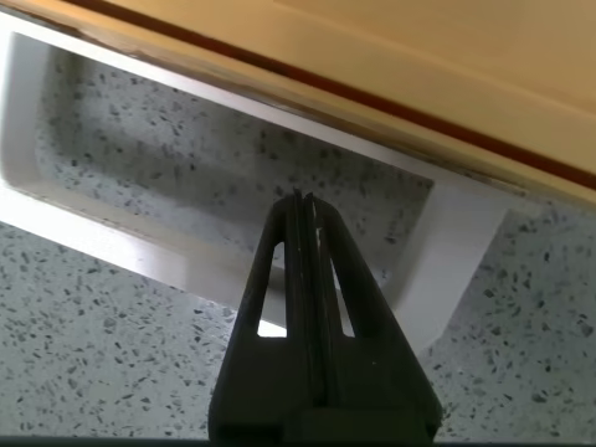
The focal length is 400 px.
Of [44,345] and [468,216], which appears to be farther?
[44,345]

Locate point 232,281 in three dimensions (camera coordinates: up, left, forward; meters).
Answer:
(-0.016, 0.018, 0.113)

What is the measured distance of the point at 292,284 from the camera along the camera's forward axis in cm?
8.6

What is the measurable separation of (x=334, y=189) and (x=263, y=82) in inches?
3.13

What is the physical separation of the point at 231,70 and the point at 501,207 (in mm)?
72

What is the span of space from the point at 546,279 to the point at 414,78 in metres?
0.118

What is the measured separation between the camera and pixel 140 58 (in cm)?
8.4

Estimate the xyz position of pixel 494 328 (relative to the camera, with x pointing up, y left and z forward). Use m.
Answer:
(-0.039, -0.072, 0.152)

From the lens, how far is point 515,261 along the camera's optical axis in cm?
14.7

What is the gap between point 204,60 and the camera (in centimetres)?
6.6

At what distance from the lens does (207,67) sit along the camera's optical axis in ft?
0.236

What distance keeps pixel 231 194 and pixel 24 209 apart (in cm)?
6.5

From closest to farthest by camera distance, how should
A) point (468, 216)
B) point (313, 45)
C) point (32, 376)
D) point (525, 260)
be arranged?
point (313, 45)
point (468, 216)
point (525, 260)
point (32, 376)

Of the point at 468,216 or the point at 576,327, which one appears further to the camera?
the point at 576,327

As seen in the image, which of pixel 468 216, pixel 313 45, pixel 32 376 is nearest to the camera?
pixel 313 45

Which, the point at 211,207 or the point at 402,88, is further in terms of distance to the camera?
the point at 211,207

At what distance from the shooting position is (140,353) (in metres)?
0.162

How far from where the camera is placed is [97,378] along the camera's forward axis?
0.166 m

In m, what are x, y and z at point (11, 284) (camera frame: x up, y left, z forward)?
(-0.026, 0.119, 0.159)

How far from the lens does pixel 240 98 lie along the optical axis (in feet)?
0.282

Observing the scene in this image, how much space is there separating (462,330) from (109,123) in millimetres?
151

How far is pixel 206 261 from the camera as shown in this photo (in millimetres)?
111

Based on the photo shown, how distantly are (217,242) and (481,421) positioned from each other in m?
0.124
